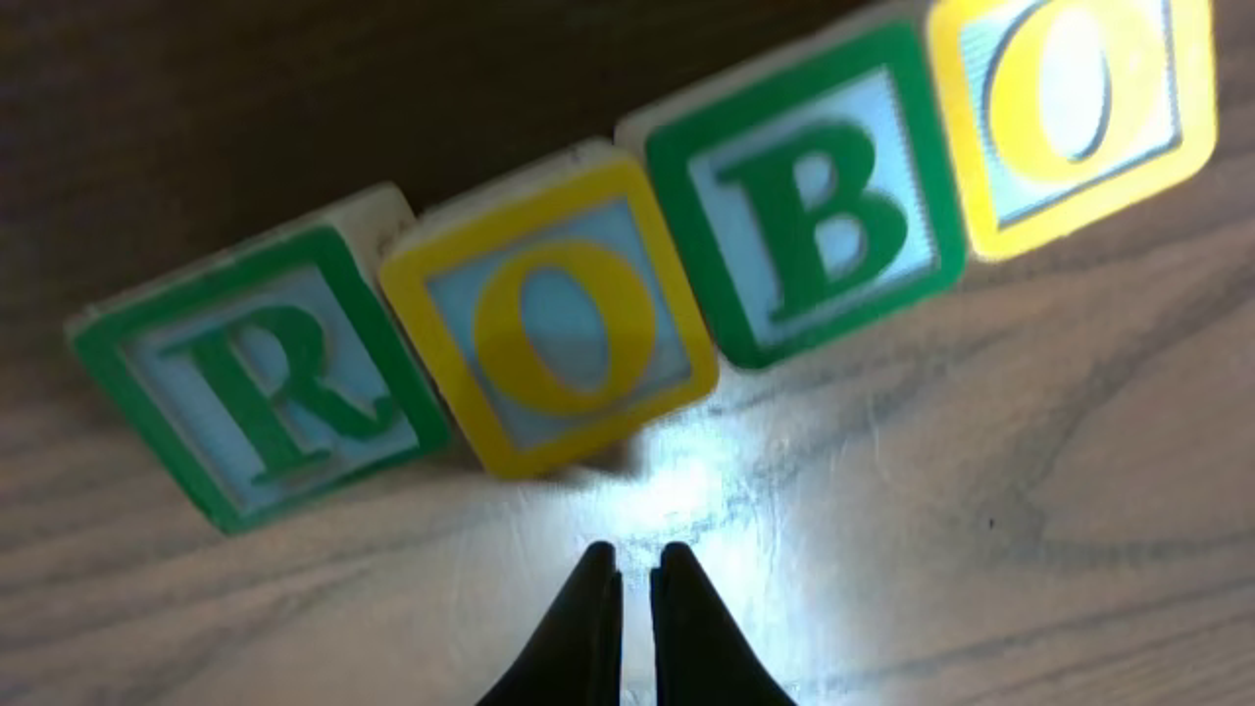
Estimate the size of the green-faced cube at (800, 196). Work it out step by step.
Actual span: about 3.0 cm
Endpoints: (679, 250), (943, 133)
Apparent span = sqrt((943 - 679)^2 + (250 - 133)^2) = 289 px
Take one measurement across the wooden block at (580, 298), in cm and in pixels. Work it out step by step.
Actual span: about 2.9 cm
Endpoints: (432, 372), (673, 252)
Apparent span = sqrt((673 - 432)^2 + (372 - 252)^2) = 269 px
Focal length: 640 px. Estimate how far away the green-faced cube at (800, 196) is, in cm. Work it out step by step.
Depth = focal length * actual span / apparent span = 640 * 3.0 / 289 = 6.6 cm
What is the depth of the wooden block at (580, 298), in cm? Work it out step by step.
Depth = focal length * actual span / apparent span = 640 * 2.9 / 269 = 6.9 cm
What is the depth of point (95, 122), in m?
0.082
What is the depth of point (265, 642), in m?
0.114
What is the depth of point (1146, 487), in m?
0.128
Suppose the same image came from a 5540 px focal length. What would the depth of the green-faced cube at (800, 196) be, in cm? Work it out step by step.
Depth = focal length * actual span / apparent span = 5540 * 3.0 / 289 = 57.5 cm
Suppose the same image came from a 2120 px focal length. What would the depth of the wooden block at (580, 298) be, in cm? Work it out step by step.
Depth = focal length * actual span / apparent span = 2120 * 2.9 / 269 = 22.9 cm
